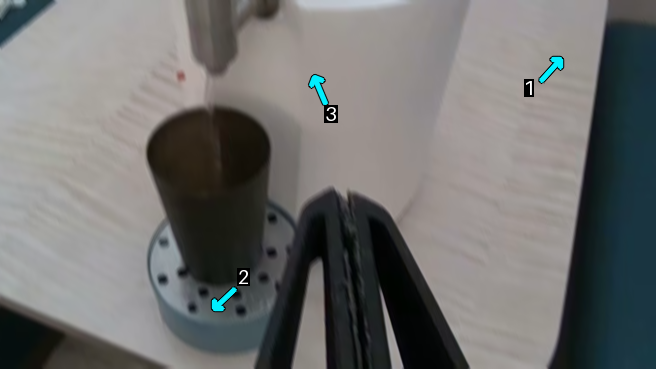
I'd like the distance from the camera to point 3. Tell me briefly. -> Point 3 sits about 36.6 centimeters away.
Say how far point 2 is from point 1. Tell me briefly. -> Somewhere around 52.5 centimeters.
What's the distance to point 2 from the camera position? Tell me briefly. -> Roughly 40.9 centimeters from the viewpoint.
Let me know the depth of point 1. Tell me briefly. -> I'd say 71.7 centimeters.
